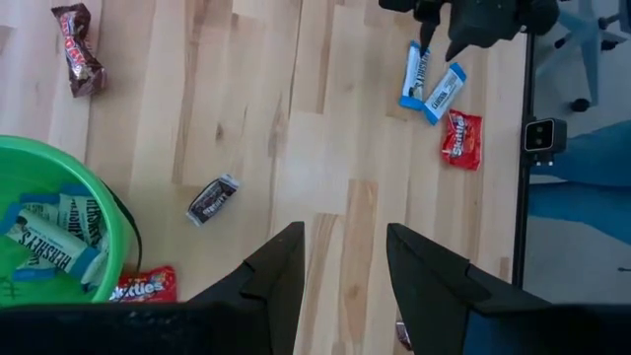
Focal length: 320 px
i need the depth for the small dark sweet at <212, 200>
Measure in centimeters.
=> 37.0
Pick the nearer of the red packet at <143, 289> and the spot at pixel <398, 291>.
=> spot at pixel <398, 291>
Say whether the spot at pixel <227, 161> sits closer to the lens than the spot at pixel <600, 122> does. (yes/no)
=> yes
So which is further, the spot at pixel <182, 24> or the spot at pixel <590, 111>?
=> spot at pixel <590, 111>
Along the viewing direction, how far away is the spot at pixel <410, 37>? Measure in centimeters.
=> 45.5
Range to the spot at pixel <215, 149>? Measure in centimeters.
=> 38.8
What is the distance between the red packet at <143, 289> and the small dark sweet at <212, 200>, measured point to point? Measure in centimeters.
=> 12.4
